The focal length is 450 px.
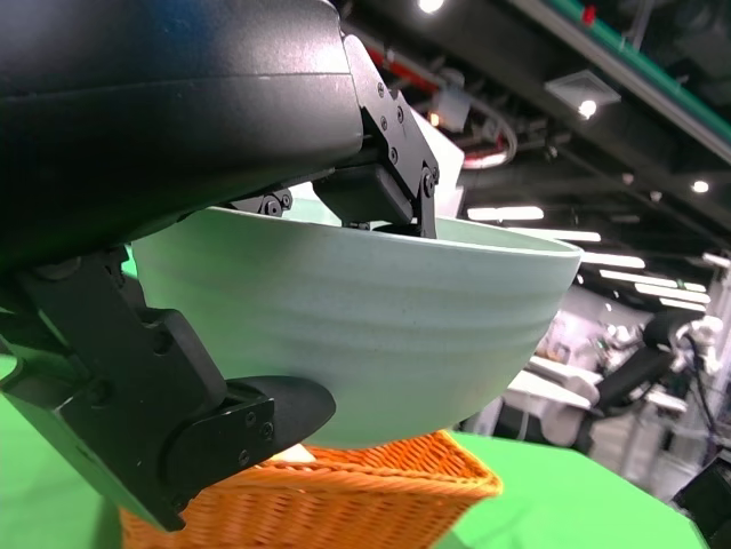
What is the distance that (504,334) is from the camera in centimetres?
11.1

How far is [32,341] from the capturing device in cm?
6.2

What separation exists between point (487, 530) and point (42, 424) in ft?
1.509

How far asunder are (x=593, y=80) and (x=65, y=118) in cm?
411.0

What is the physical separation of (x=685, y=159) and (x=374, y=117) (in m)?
5.207

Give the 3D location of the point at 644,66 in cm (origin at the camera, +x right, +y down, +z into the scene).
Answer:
(194.7, -149.2, 317.5)

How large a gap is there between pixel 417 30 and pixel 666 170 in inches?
106.69

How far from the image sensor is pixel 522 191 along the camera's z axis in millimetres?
5597

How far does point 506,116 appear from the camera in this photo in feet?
14.537

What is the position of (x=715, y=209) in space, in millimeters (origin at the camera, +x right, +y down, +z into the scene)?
(3575, -682, 4623)

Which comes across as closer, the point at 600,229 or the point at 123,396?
the point at 123,396

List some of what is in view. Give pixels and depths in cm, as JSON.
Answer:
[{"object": "orange wicker basket", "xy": [330, 492], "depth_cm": 27.3}, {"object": "bowl", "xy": [366, 321], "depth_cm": 10.2}]

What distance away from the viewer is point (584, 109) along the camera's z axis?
152.57 inches

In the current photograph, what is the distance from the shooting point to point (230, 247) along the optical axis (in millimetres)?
103

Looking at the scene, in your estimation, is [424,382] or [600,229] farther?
[600,229]

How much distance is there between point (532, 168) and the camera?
17.194 feet

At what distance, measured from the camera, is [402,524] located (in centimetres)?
31.3

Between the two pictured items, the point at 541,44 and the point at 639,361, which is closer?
the point at 639,361
